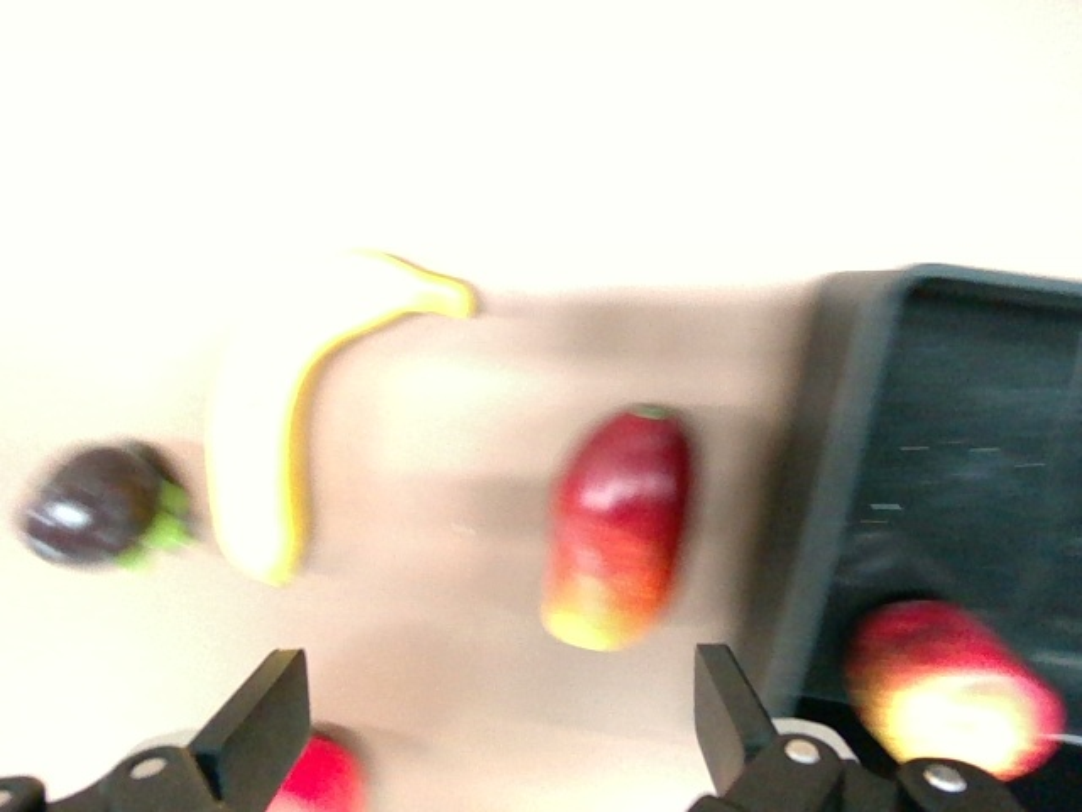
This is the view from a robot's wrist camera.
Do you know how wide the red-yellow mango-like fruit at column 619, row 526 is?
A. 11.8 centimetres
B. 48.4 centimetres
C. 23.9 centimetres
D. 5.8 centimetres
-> D
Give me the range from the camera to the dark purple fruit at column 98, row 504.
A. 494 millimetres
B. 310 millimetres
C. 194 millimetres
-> B
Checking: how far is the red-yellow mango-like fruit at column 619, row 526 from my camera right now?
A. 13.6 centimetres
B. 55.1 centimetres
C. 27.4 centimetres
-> C
